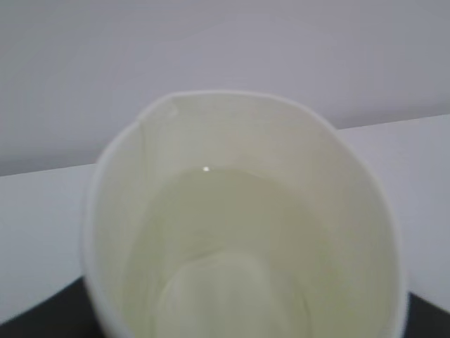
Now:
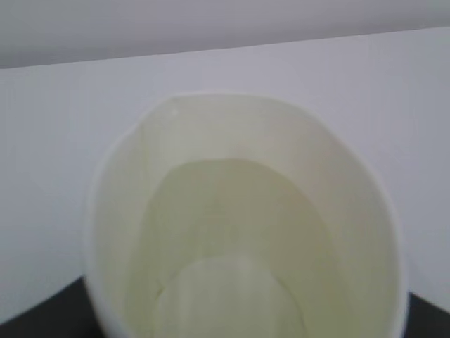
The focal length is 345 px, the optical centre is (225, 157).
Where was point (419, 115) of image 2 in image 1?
[393, 217]
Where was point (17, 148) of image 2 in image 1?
[42, 259]
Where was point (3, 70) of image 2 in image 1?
[27, 176]
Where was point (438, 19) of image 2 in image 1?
[410, 111]
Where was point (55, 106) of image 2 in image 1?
[74, 213]
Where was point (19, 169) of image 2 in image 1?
[44, 282]
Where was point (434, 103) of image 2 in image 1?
[406, 204]
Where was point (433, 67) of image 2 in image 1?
[405, 166]
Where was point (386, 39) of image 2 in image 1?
[363, 136]
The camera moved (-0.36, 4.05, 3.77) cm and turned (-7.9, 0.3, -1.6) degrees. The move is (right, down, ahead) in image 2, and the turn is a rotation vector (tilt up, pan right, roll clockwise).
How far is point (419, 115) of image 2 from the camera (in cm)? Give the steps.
In image 1: (393, 217)
Lens distortion: small
Corrected for the turn = (393, 217) rotated by (7.9, -0.3, 1.6) degrees = (387, 173)
Disparity in y = 173 − 115 = 58 px
Pixels from centre = 173 − 157 = 16 px
Depth = (focal length × move down − pixels from centre × move ahead) ÷ disparity = (345 × 4.05 − 16 × 3.77) ÷ 58 = (1397.25 − 60.32) ÷ 58 = 1336.93 ÷ 58 = 23.1 cm
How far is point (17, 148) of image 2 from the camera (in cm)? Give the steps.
In image 1: (42, 259)
Lens distortion: small
Corrected for the turn = (42, 259) rotated by (7.9, -0.3, 1.6) degrees = (43, 204)
Disparity in y = 204 − 148 = 56 px
Pixels from centre = 204 − 157 = 47 px
Depth = (focal length × move down − pixels from centre × move ahead) ÷ disparity = (345 × 4.05 − 47 × 3.77) ÷ 56 = (1397.25 − 177.19) ÷ 56 = 1220.06 ÷ 56 = 21.8 cm
